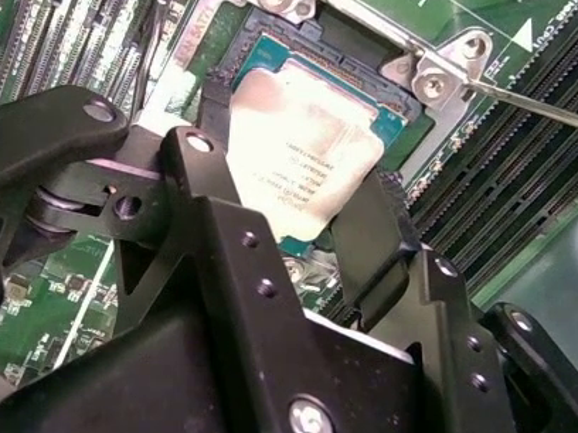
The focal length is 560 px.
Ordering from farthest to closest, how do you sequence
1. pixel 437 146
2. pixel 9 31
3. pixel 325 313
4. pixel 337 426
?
pixel 325 313 > pixel 437 146 > pixel 9 31 > pixel 337 426

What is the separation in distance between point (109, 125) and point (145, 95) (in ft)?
0.15

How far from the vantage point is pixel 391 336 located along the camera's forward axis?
109 millimetres

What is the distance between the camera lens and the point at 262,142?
14.3 centimetres

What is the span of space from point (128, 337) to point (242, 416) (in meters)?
0.02

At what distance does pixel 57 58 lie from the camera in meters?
0.14

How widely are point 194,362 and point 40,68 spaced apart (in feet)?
0.34

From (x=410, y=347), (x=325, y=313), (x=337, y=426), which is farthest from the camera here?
(x=325, y=313)

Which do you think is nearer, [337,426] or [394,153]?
[337,426]

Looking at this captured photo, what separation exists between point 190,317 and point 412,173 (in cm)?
10.3

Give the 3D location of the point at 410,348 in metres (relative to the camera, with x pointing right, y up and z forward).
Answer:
(0.021, -0.023, 0.101)

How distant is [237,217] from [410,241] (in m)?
0.05

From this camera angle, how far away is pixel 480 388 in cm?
8.8

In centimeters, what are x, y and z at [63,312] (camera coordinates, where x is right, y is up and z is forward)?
(-7.8, -3.3, 19.1)

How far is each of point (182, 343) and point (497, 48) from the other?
4.54 inches

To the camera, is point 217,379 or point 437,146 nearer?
point 217,379

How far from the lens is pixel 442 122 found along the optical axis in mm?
155

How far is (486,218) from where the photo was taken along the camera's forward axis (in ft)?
0.56

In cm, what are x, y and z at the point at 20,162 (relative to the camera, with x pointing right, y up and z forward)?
(-4.0, 0.8, 8.1)

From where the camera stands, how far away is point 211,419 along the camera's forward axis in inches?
2.53

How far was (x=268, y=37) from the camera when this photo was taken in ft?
0.44

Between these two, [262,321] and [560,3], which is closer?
[262,321]

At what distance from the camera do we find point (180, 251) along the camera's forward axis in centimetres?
9.0
